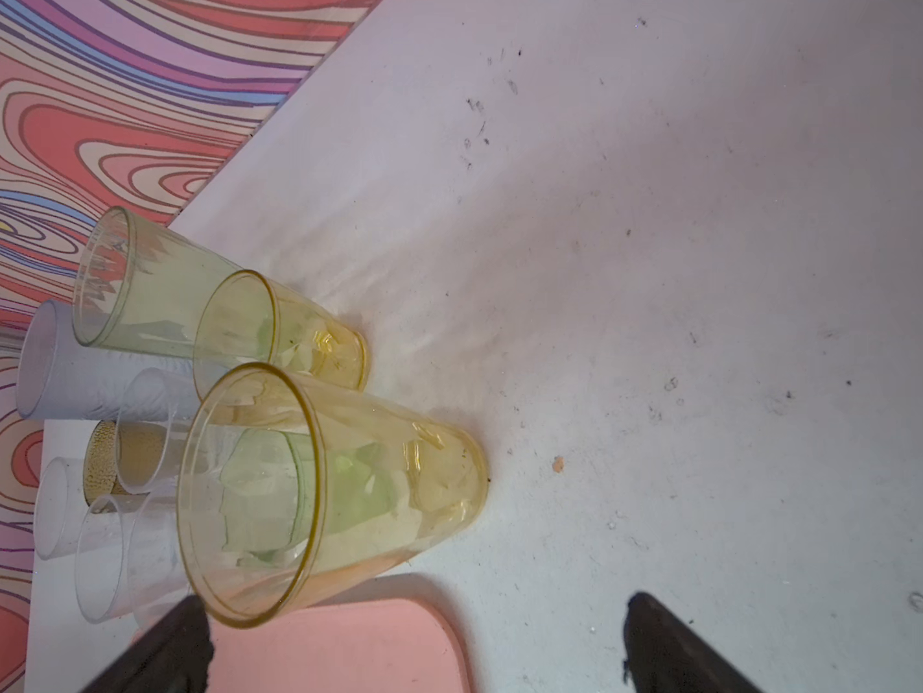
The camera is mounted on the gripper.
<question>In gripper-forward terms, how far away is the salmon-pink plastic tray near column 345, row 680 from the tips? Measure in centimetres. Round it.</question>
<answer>About 10 cm along the axis.</answer>
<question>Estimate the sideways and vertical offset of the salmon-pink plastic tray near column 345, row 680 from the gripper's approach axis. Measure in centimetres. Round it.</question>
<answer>Move the gripper 4 cm to the left and 20 cm down.</answer>
